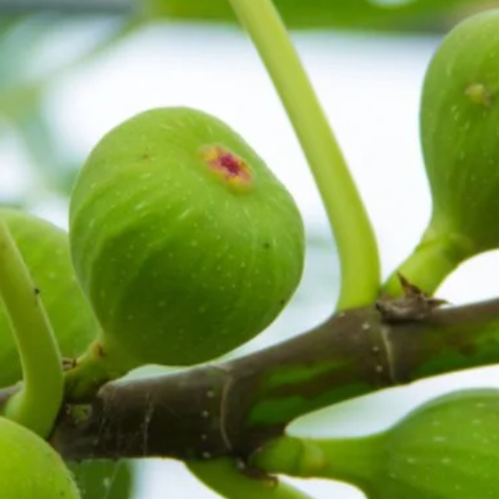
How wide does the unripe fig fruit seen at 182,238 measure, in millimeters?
39 millimeters
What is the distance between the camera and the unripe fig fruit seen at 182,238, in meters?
0.426 meters
